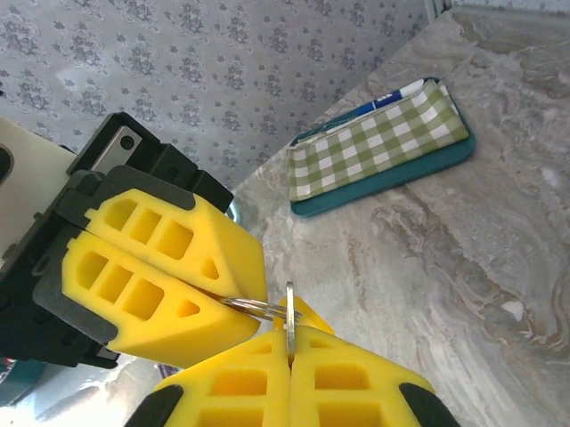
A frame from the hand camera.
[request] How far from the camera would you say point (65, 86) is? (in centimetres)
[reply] about 58.6 cm
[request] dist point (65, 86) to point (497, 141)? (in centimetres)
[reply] about 69.3 cm
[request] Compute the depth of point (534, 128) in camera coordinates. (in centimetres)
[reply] about 47.4 cm
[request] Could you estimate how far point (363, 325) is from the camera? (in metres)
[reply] about 0.439 m
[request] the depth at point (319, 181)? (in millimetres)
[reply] about 617 mm
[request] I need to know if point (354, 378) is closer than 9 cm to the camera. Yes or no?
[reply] yes
